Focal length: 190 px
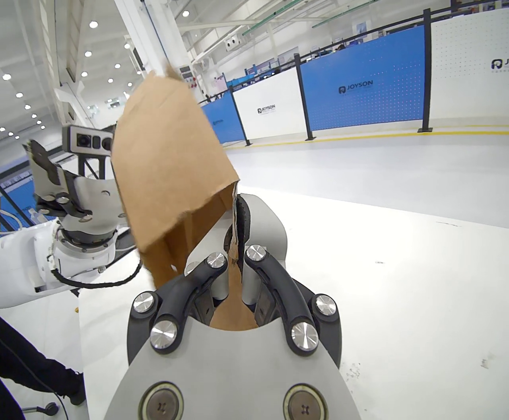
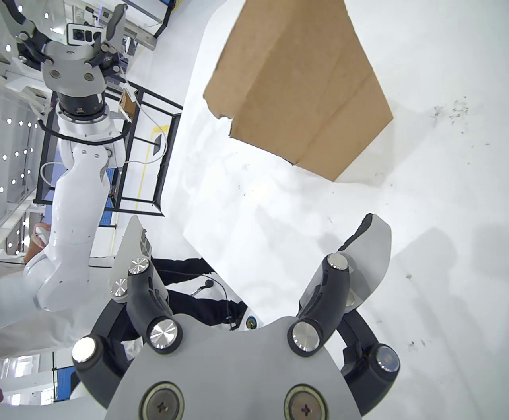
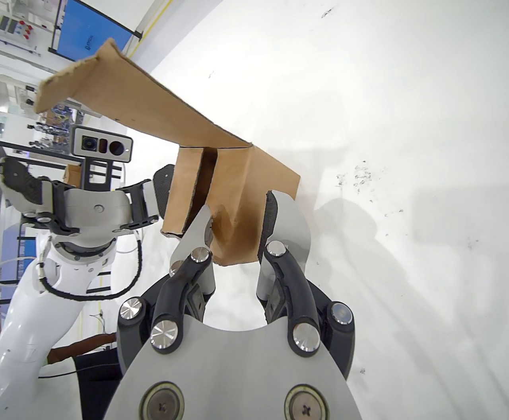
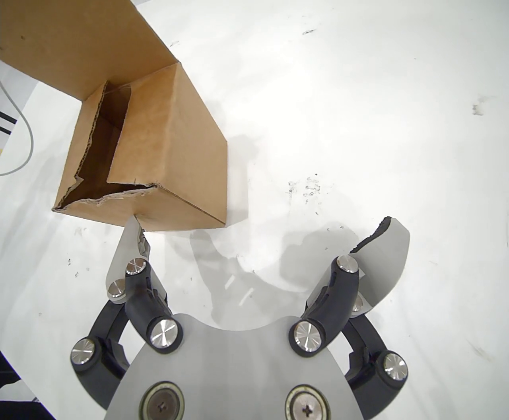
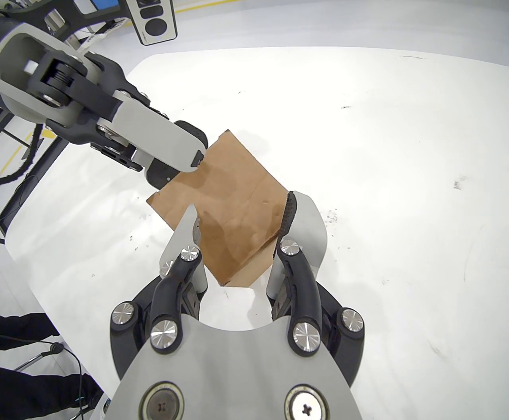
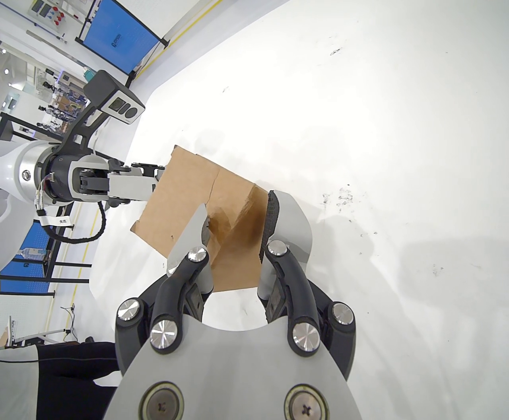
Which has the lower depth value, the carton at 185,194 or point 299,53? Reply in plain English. In this photo, of the carton at 185,194 and point 299,53, the one closer to the camera is the carton at 185,194.
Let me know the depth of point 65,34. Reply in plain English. Measured from the camera, point 65,34 is 2.66m away.
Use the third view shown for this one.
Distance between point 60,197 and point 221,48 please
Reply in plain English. Point 221,48 lies at a distance from point 60,197 of about 0.29m.
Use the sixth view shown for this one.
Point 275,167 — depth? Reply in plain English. Point 275,167 has a depth from the camera of 0.20m.
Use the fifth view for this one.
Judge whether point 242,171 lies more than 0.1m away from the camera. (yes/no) Yes.
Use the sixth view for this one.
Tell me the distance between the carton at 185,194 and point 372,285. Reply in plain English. In the real scene, the carton at 185,194 and point 372,285 are separated by 0.14m, point to point.
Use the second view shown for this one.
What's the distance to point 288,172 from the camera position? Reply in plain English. The z-distance from the camera to point 288,172 is 0.25m.
